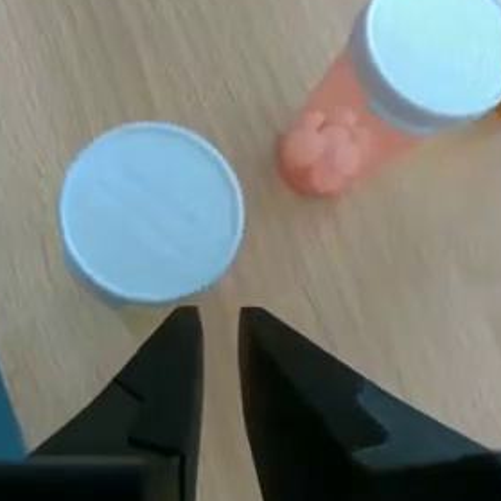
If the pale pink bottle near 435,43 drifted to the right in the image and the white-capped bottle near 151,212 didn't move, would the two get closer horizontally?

no

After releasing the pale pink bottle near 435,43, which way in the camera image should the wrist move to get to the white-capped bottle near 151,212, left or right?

left

